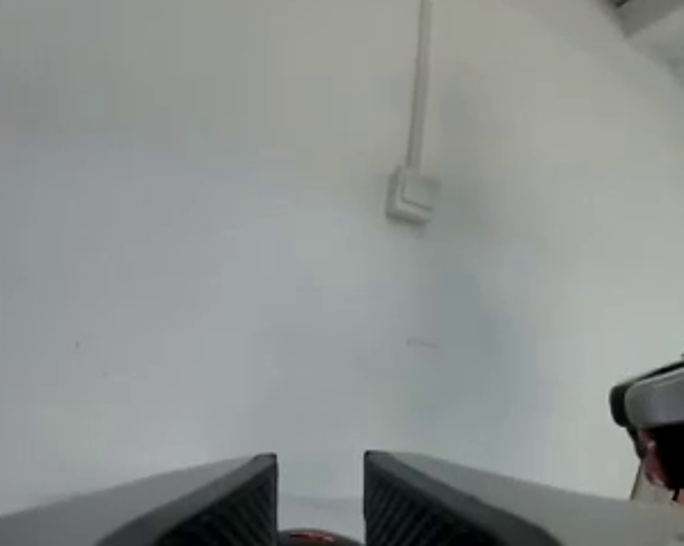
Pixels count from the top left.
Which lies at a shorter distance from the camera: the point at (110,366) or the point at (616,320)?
point at (110,366)
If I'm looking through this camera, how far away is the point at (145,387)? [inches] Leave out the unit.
19.6
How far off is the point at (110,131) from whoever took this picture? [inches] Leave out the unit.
20.1
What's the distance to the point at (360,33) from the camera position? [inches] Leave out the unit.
26.6
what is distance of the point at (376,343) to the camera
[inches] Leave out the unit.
24.6
